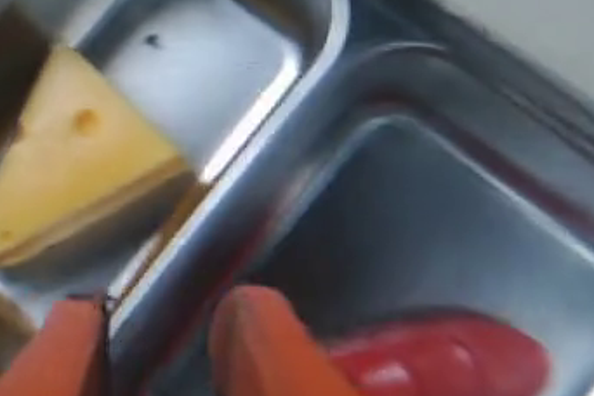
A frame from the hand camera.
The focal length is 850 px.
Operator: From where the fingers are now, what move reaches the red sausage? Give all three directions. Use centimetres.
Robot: right by 7.5 cm, down by 6.8 cm, forward by 8.9 cm
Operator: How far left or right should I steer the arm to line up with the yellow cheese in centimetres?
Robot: left by 2.3 cm
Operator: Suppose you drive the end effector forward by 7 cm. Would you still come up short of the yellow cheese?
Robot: yes
